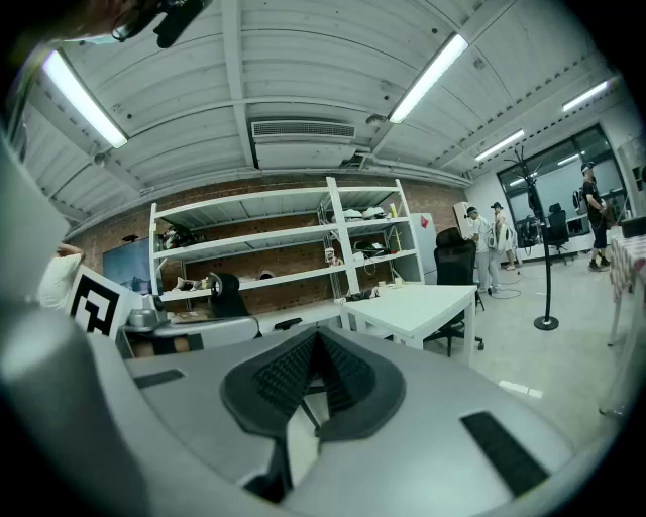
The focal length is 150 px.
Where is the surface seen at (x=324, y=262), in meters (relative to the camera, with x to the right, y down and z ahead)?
(0.032, 0.102, 2.147)

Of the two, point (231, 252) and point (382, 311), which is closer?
point (382, 311)

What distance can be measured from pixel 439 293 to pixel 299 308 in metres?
1.498

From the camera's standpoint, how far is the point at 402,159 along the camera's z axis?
264.2cm

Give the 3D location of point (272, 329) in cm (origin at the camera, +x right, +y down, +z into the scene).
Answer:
(-44.4, 66.3, 123.5)

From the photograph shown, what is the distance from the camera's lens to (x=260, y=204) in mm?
1618

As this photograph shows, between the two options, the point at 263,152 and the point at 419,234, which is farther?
the point at 419,234

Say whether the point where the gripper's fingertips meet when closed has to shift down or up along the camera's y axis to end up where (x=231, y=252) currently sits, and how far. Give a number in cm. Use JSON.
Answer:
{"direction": "up", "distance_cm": 7.7}

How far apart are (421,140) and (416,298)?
2936 millimetres

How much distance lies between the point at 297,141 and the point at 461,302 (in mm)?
2210

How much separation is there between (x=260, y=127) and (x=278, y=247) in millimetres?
1491

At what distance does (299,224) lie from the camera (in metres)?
2.095

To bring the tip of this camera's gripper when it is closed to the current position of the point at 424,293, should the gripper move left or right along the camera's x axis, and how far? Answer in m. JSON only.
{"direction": "right", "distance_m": 0.644}

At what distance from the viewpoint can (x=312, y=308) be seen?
1.688 m

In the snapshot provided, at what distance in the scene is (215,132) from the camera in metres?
1.355

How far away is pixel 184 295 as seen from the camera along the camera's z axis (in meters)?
1.134

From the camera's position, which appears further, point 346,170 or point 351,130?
point 346,170

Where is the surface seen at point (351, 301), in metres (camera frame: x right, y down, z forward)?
(0.215, 0.339, 1.071)

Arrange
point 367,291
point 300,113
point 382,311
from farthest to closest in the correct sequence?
point 300,113, point 367,291, point 382,311

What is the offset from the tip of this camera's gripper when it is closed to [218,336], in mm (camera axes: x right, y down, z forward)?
(-83, 18, 2)

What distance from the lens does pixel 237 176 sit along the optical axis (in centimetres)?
189.5

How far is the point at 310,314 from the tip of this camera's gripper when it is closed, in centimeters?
147.0

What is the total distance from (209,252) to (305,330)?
6.044 ft

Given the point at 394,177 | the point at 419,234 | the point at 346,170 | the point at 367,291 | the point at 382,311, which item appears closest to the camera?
the point at 382,311

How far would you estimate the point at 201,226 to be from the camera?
1.727 m

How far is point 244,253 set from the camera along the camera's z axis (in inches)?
74.81

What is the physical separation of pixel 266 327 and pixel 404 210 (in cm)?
209.5
